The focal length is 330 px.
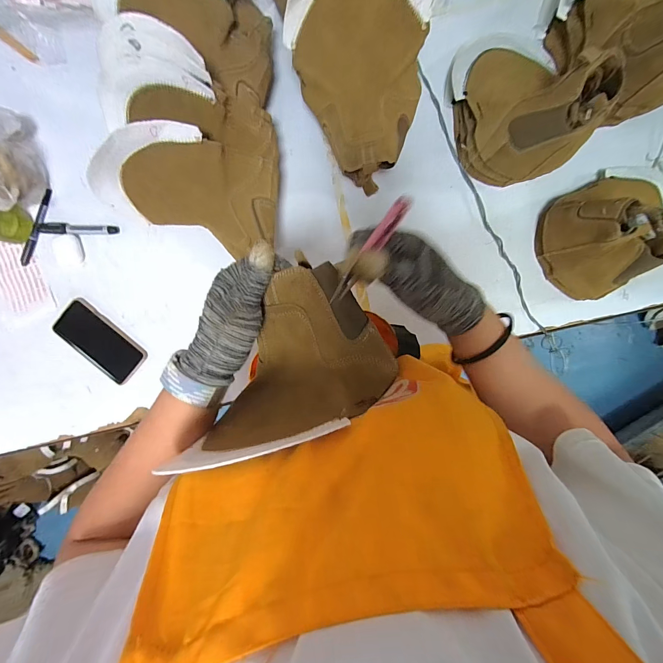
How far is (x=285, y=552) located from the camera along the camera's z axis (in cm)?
17.4

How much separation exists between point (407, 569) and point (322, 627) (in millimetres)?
46

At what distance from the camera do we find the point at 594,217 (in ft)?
1.527

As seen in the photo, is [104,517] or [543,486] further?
[104,517]

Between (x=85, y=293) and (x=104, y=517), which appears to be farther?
(x=85, y=293)

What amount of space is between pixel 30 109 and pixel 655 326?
2.079 metres

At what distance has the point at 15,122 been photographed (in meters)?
0.549

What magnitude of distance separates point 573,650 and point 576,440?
16.5cm

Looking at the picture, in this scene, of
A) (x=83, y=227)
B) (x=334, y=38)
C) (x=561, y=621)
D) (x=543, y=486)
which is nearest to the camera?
(x=561, y=621)

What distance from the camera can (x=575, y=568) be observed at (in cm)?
14.7

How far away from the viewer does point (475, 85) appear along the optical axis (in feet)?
1.705

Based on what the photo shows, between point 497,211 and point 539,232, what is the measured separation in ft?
0.262

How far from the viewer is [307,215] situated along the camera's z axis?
593 millimetres

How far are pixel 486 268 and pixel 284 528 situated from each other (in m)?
0.562

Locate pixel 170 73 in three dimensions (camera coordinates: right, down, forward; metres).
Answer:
(-0.197, -0.315, 0.402)

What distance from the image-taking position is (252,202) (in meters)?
0.489

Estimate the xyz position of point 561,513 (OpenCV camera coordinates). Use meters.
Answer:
(0.124, 0.098, 0.177)

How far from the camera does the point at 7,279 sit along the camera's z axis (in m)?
0.606

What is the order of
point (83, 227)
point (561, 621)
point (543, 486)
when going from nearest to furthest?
point (561, 621) < point (543, 486) < point (83, 227)

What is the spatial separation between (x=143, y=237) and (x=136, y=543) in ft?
1.726

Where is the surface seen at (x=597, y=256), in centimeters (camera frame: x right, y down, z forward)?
(38.9, -11.0, 48.0)

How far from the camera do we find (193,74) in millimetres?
409

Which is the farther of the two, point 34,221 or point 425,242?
point 34,221
